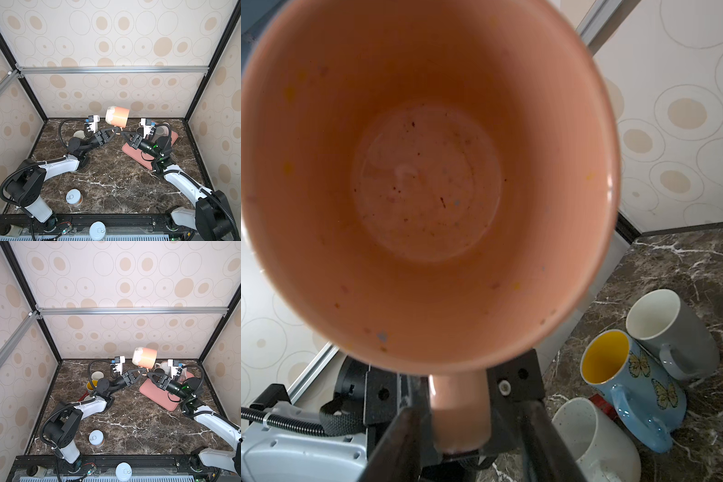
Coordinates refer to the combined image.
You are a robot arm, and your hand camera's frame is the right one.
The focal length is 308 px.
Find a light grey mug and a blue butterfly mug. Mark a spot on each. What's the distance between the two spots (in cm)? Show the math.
Light grey mug: at (670, 333), depth ≈ 38.8 cm
Blue butterfly mug: at (636, 384), depth ≈ 38.8 cm
Offset across the image ≈ 7.4 cm
Depth offset = 38.8 − 38.8 = 0.0 cm
Distance = √(offset across the image² + depth offset²) = √(7.4² + 0.0²) = 7.4 cm
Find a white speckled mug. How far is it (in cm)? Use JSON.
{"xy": [598, 446], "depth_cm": 37.8}
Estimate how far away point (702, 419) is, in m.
0.388
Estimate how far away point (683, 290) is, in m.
0.550
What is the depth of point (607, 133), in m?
0.075
